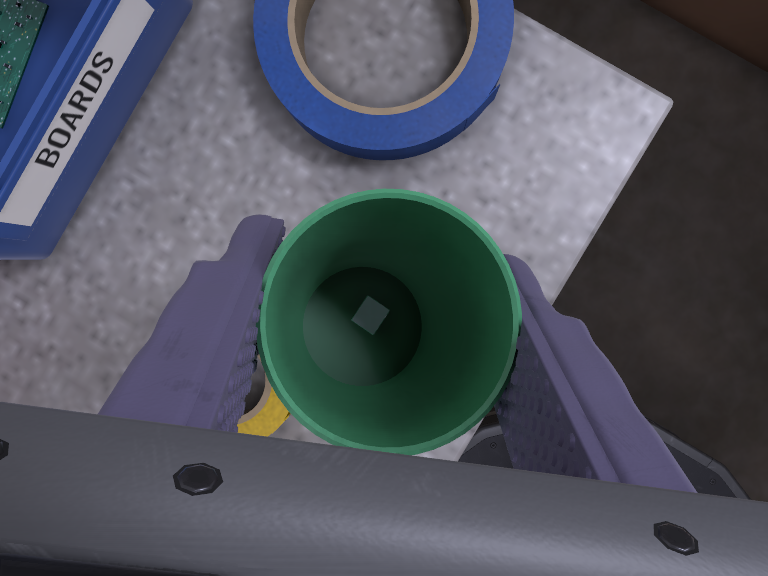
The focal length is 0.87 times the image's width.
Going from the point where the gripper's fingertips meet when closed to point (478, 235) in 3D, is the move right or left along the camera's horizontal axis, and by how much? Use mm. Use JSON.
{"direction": "right", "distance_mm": 21}

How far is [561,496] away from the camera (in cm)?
7.4

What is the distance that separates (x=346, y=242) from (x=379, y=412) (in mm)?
46

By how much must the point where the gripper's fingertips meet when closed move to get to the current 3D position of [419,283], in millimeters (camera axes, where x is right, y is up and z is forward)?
(12, -2, 25)

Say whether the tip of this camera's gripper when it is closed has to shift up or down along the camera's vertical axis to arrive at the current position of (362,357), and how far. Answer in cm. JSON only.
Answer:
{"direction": "down", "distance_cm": 2.7}

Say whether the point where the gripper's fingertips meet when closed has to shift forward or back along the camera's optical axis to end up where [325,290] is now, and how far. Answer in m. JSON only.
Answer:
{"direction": "forward", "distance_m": 0.038}

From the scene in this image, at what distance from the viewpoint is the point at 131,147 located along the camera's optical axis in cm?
31.9

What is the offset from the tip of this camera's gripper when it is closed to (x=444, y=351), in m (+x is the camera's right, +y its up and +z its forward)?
(0.018, -0.022, 0.008)

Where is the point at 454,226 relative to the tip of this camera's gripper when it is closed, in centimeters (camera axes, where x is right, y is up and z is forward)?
(1.7, 1.0, -3.5)

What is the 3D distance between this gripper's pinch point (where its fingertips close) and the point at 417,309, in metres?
0.044

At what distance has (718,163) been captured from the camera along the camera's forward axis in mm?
1134

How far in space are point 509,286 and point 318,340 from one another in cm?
9.3

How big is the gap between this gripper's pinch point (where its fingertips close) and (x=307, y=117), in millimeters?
129

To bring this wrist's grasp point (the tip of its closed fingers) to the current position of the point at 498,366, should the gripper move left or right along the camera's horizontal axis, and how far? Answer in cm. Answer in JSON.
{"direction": "right", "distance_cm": 2.6}

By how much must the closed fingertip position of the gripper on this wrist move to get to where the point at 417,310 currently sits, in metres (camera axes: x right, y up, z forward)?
(0.012, -0.011, 0.041)

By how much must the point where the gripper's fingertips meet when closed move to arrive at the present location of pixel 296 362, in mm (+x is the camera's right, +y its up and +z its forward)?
(-22, -23, -6)

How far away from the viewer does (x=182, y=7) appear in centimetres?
30.5

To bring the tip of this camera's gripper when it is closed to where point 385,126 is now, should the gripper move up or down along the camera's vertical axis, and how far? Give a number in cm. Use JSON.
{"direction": "up", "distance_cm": 6.6}

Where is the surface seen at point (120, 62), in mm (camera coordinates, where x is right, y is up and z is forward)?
(-110, 94, 279)

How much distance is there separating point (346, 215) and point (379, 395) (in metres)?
0.071
